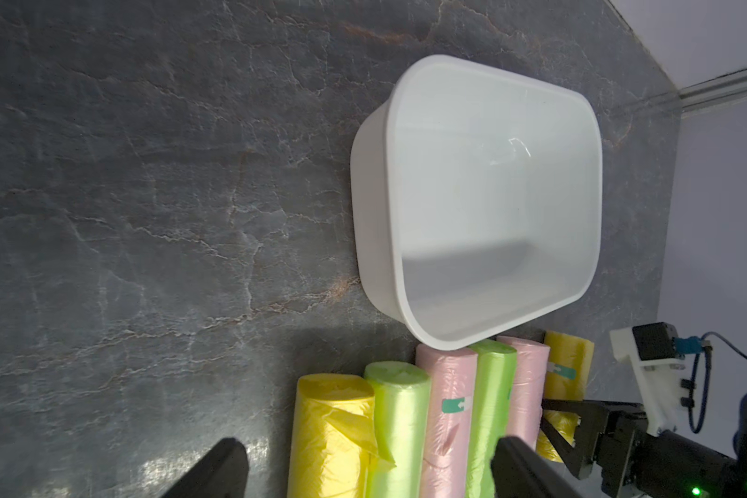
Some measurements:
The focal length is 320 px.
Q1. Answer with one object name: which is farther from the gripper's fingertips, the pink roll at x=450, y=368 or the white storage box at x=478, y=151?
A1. the white storage box

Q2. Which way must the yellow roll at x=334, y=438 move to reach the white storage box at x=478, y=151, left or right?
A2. right

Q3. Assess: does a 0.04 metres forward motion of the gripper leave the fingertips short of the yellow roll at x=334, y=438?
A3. yes

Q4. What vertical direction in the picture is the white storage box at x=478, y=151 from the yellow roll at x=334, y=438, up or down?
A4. up

